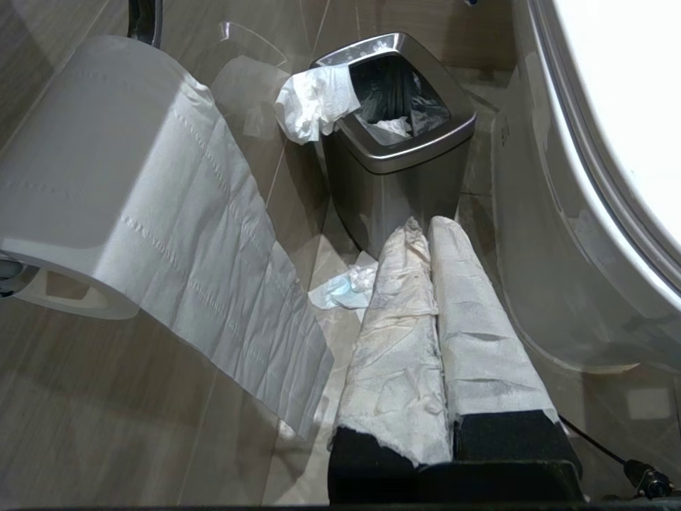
Is the separation between the point at (54, 24) and the camera under 0.097 m?
no

Please tell me the depth of the point at (244, 342) as seen from the camera. Reply in plain English.
It's 0.273 m away.

Range to the point at (35, 407)? Reply in plain English.
0.255 m, roughly.

please estimate depth for the point at (93, 265)
Reply in plain English.
The depth is 0.154 m.

